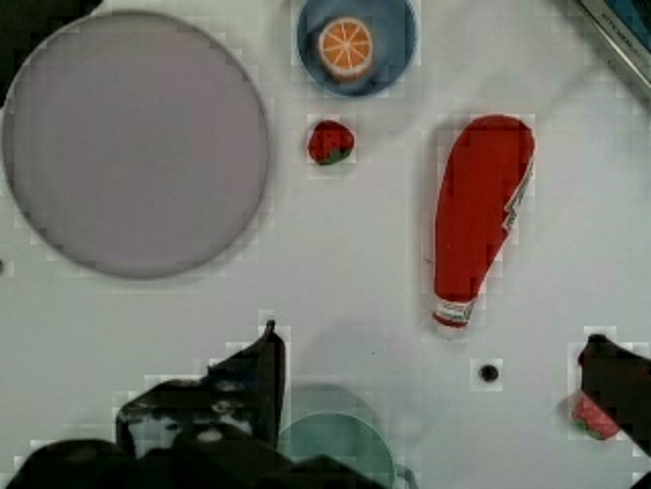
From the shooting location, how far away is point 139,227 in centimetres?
58.2

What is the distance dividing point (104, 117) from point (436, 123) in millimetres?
314

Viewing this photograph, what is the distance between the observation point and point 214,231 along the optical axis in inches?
22.93

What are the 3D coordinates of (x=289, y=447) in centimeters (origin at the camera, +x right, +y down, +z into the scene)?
(-3.3, 18.5, 57.5)

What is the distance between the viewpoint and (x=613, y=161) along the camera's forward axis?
2.006 ft

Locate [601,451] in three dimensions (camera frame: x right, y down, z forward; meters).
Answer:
(0.257, 0.192, 0.596)

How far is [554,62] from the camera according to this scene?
0.615 m

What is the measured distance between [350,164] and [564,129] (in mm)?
208

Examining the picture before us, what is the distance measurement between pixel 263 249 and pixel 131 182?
0.454ft

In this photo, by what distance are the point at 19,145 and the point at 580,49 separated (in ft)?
1.776

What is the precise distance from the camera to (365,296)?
1.964 ft

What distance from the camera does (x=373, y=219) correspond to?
0.603 meters

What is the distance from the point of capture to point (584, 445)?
0.596m

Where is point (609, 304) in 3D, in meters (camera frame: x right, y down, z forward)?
(0.268, 0.057, 0.604)

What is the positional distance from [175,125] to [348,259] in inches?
8.12

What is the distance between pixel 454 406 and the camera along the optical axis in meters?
0.596

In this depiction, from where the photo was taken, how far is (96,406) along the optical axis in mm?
588

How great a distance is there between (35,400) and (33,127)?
10.03 inches
